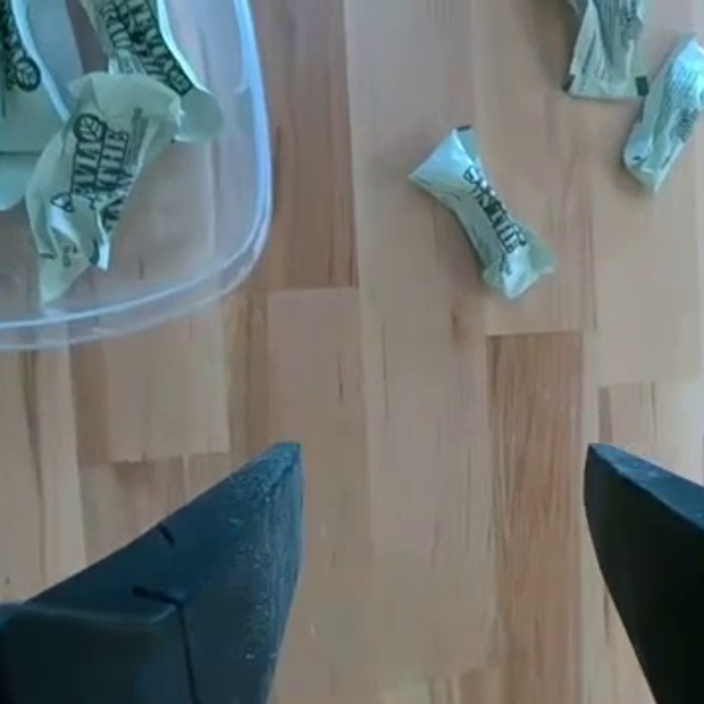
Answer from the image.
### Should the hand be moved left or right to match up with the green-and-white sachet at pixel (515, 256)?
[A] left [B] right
[B] right

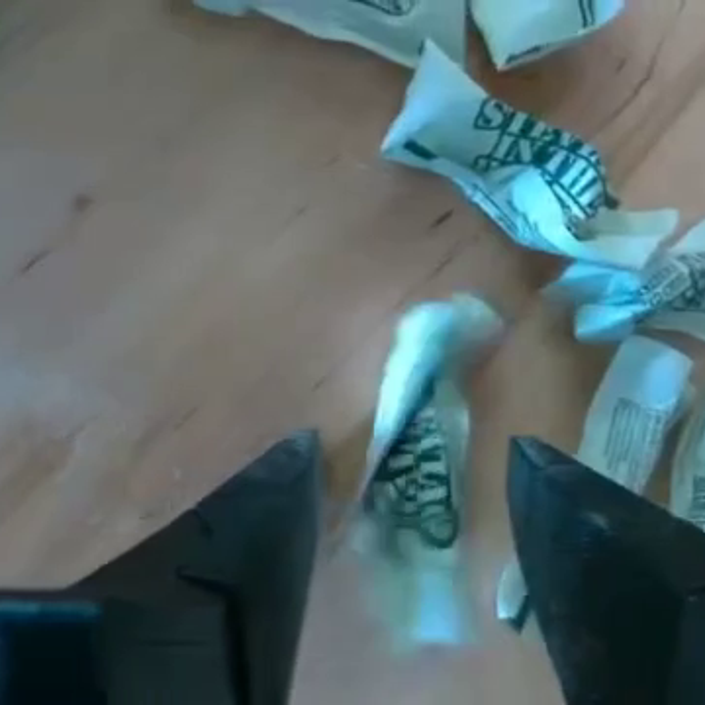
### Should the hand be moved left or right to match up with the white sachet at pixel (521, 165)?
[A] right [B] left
[A] right

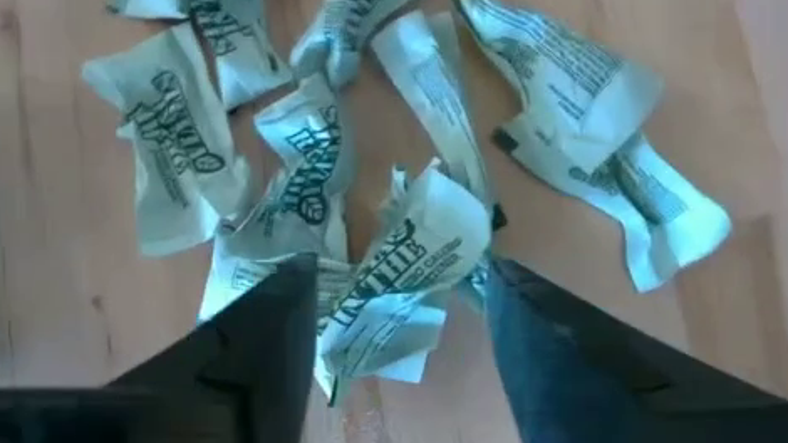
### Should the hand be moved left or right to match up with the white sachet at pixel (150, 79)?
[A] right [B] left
[B] left

